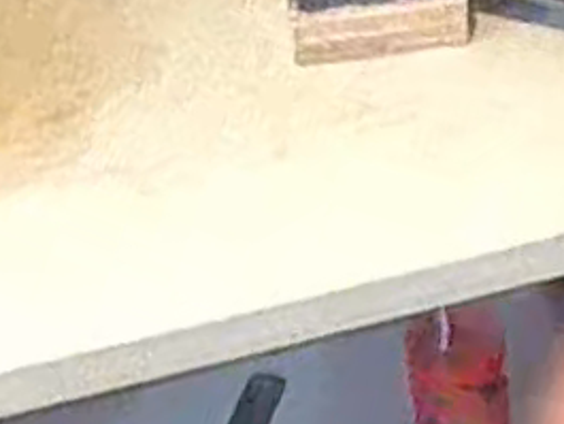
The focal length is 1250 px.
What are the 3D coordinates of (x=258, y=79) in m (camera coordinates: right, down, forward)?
(-0.007, -0.042, 0.405)

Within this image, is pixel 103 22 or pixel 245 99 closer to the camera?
pixel 245 99

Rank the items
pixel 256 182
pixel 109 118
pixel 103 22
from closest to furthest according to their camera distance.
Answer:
pixel 256 182
pixel 109 118
pixel 103 22

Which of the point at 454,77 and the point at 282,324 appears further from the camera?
the point at 454,77

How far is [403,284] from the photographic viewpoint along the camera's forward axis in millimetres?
322

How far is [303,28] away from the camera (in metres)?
0.401

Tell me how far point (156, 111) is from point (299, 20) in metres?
0.054

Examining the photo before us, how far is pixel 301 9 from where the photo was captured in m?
0.403

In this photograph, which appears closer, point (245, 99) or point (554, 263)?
point (554, 263)

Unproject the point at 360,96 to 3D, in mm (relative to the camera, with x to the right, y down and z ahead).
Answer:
(24, -36, 386)

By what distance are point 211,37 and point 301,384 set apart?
18.41 inches

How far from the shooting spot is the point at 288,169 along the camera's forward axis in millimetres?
364

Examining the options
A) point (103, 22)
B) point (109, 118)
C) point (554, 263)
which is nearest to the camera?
point (554, 263)

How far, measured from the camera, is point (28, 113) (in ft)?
1.338

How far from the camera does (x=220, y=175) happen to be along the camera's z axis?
0.368 metres

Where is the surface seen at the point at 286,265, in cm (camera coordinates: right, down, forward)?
(0.1, 1.4, 33.5)

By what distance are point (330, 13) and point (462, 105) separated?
0.185ft

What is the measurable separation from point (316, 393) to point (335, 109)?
1.620 feet

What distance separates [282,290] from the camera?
0.328m

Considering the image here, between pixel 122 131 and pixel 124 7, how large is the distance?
0.082 meters

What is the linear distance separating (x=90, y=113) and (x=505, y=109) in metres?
0.132

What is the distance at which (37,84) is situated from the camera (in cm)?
42.1

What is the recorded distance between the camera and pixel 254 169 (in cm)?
36.7
